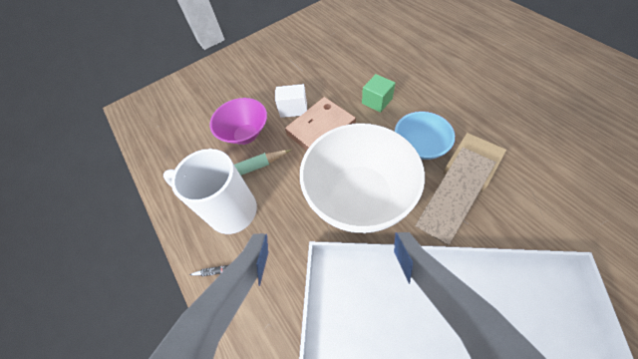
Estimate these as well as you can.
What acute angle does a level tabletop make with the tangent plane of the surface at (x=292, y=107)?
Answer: Approx. 90°
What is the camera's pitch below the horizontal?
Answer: Approx. 60°
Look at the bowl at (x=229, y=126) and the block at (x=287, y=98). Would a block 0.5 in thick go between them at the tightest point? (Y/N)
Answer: Y
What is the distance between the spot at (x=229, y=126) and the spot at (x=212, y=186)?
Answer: Approx. 4.7 in
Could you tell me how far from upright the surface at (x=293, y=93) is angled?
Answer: Approx. 88°
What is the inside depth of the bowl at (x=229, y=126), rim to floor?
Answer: Approx. 1.4 in
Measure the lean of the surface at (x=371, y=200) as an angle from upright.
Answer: Approx. 90°
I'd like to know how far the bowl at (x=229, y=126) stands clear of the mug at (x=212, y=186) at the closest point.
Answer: Approx. 2.2 in
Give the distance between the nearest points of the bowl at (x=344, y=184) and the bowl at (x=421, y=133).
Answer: Approx. 0.7 in
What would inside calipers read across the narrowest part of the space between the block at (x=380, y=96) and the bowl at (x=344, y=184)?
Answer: Approx. 3.2 in
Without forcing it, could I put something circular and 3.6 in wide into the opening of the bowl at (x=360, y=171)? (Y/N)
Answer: Y
